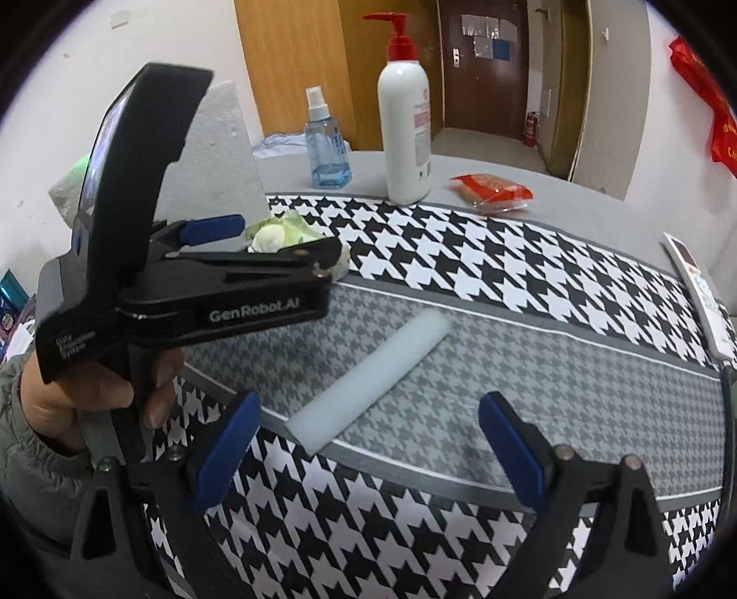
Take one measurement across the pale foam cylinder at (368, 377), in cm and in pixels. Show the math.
Physical span ~ 2.1 cm
Endpoints: (358, 364), (383, 394)
Span in pixels = sqrt((383 - 358)**2 + (394 - 364)**2) = 39 px
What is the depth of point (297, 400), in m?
0.151
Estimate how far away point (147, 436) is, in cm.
13.3
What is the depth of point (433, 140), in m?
2.584
